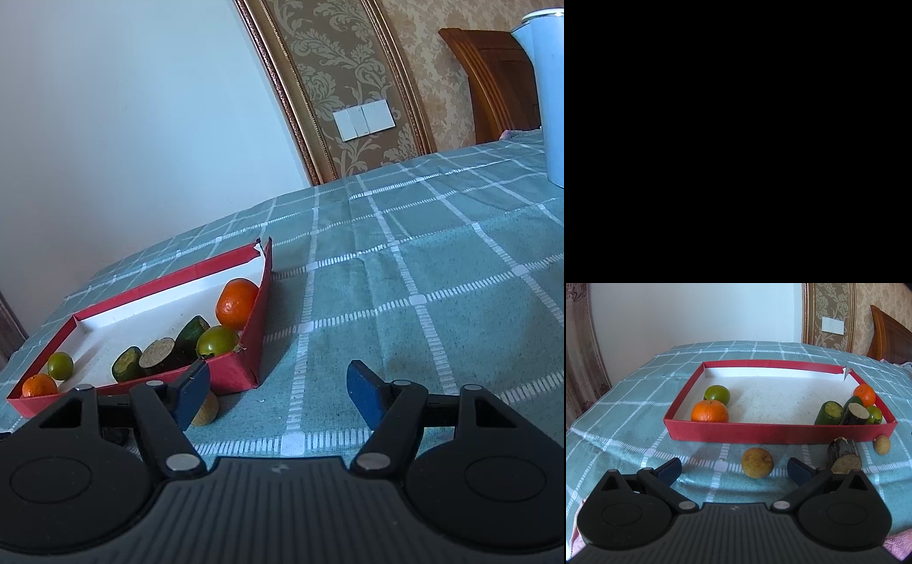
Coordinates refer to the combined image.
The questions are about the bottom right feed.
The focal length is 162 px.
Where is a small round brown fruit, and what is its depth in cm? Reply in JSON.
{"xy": [757, 463], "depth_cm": 13.6}
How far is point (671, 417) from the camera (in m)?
0.187
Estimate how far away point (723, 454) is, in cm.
17.2
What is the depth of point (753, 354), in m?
0.453
